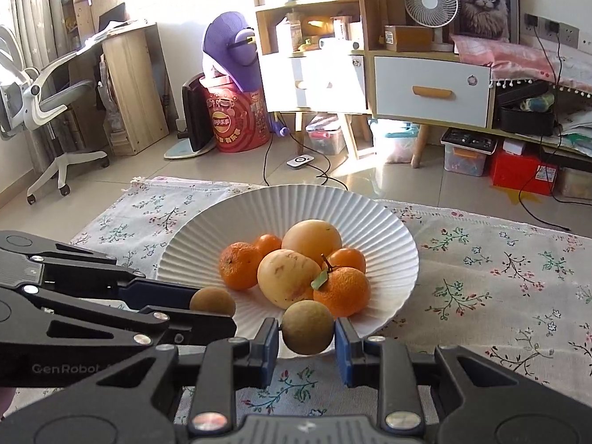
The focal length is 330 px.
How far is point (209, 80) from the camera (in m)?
1.199
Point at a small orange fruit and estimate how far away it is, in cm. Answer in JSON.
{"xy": [343, 257], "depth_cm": 24.5}
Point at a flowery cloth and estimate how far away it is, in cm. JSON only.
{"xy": [562, 309], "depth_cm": 21.9}
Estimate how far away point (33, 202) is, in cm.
140.6
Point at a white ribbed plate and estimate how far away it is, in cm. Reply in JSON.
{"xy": [368, 227], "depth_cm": 29.7}
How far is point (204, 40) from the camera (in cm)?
99.7
